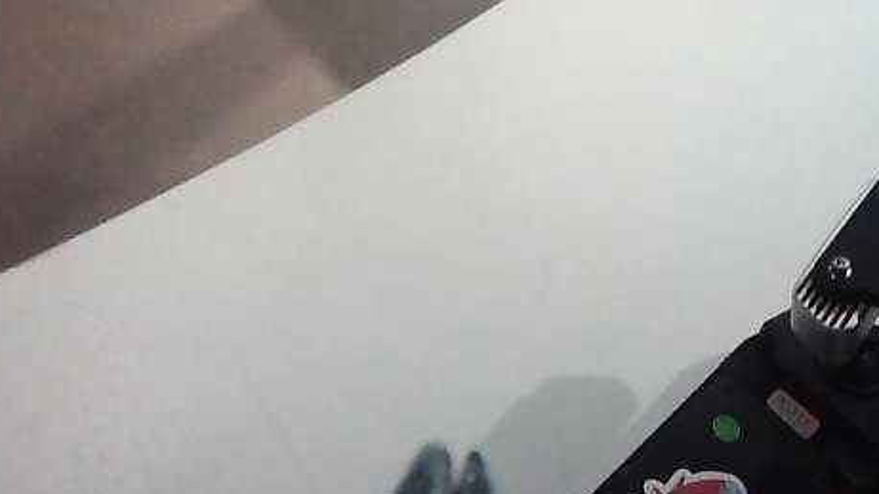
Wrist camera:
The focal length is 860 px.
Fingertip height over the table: 235 mm
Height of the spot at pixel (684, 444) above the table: 24 mm
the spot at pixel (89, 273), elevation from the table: 0 mm
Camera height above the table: 334 mm
